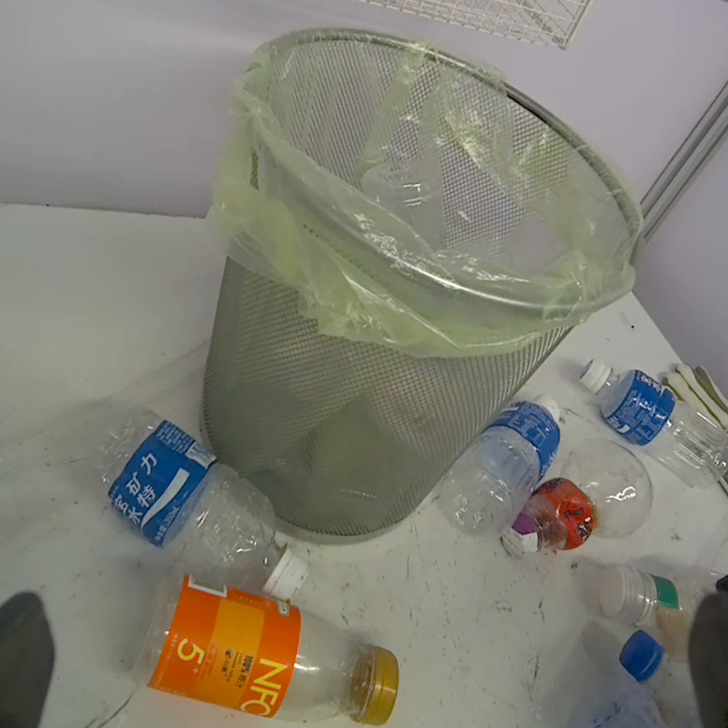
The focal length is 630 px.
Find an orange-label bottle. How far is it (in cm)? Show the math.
Pixel: (233, 634)
Edges: (168, 631), (294, 666)
Span in pixels = √((294 − 168)² + (666 − 631)²) = 131 px
Actual span ≈ 7.5 cm
Depth = focal length × actual span ÷ span in pixels = 630 × 7.5 ÷ 131 = 36.1 cm
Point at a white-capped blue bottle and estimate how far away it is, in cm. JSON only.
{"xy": [651, 419], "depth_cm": 66.0}
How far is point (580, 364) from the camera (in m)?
0.759
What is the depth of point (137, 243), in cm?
63.7
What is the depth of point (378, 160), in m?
0.519
